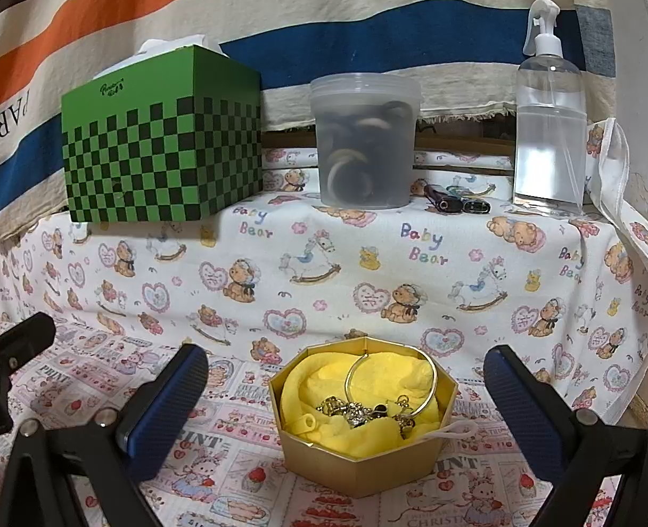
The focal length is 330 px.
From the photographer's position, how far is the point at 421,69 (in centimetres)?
24.9

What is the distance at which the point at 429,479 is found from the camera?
159 millimetres

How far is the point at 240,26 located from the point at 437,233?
287mm

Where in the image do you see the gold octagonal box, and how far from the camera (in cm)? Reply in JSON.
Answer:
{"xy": [364, 465], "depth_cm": 14.5}

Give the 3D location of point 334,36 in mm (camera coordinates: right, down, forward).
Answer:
(6, -228, 271)

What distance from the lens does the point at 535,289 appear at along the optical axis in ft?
0.711

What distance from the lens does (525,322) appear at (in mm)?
228

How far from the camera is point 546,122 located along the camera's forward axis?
0.217 meters

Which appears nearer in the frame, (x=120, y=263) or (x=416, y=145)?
(x=120, y=263)

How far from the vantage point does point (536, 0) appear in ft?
0.575

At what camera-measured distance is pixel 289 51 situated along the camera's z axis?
10.94 inches

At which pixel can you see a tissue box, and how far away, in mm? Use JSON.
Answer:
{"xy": [163, 143], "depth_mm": 209}

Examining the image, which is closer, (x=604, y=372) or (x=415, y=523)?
(x=415, y=523)

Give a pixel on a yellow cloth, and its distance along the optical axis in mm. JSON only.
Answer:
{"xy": [312, 394], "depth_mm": 222}

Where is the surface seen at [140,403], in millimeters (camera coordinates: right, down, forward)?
(-47, 35, 68)

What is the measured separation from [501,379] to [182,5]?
0.432 meters

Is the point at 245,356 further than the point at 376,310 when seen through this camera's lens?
Yes

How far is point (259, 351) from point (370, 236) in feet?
0.486

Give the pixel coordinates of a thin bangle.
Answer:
(429, 388)

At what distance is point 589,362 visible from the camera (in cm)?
22.8

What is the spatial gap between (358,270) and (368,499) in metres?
0.161
